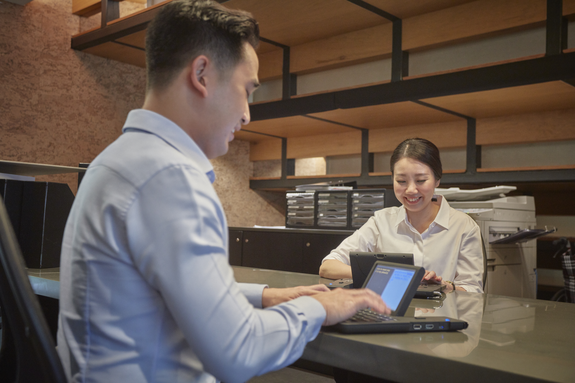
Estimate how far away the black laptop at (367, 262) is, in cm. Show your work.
Edges: (351, 271), (445, 286)
Physical span ≈ 27.1 cm
Apparent span = √((445 − 351)² + (286 − 271)²) = 95 px
Focal length ≈ 450 px
Distance from the camera = focal length × physical span / apparent span = 450 × 27.1 / 95 = 128.4 cm
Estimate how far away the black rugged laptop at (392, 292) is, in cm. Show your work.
Edges: (332, 326), (467, 325)
Physical span ≈ 28.1 cm
Apparent span = √((467 − 332)² + (326 − 325)²) = 135 px
Distance from the camera = focal length × physical span / apparent span = 450 × 28.1 / 135 = 93.7 cm
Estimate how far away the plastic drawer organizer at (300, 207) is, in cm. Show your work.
Edges: (300, 192), (300, 226)
Physical span ≈ 27.2 cm
Apparent span = 226 − 192 = 34 px
Distance from the camera = focal length × physical span / apparent span = 450 × 27.2 / 34 = 360.0 cm
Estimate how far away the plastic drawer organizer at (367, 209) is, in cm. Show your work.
Edges: (358, 189), (358, 227)
Physical span ≈ 26.9 cm
Apparent span = 227 − 189 = 38 px
Distance from the camera = focal length × physical span / apparent span = 450 × 26.9 / 38 = 318.6 cm
